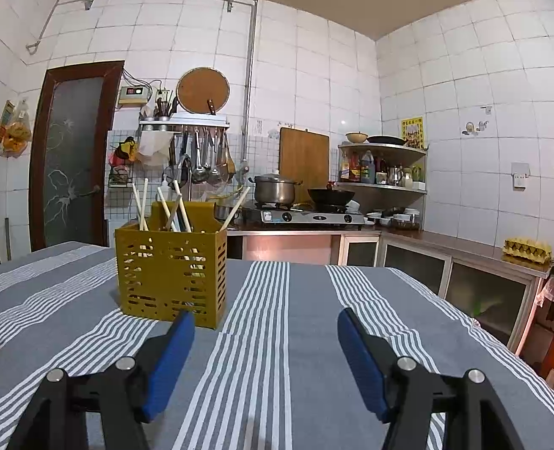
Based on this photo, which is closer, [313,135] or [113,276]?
[113,276]

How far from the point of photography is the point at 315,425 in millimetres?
161

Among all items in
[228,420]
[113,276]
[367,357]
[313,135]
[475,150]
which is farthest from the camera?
[313,135]

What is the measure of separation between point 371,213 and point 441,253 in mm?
956

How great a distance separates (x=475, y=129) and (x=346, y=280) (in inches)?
67.91

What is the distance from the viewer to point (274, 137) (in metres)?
1.842

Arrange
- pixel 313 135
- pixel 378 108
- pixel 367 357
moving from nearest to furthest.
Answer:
pixel 367 357, pixel 313 135, pixel 378 108

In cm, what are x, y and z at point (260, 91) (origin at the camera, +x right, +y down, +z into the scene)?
(-11.4, -99.7, 175.6)

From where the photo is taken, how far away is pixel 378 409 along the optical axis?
0.196ft

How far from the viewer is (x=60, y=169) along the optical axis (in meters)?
1.272

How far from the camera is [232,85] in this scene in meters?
1.666

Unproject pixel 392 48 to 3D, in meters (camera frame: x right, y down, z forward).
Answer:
(1.161, -1.775, 1.972)

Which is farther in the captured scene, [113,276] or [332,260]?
[332,260]

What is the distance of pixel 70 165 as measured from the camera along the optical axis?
4.263ft

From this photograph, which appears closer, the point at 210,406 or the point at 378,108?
the point at 210,406

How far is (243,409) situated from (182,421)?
5.3 cm

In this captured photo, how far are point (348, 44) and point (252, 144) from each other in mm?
1508

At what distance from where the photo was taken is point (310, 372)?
23.4cm

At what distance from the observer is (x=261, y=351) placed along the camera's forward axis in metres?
0.268

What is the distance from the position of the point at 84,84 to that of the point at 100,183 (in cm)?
76.2

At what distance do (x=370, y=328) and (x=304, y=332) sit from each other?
9.6 centimetres

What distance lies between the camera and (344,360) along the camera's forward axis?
0.835ft

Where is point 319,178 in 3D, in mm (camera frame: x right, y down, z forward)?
(334, -362, 2000)
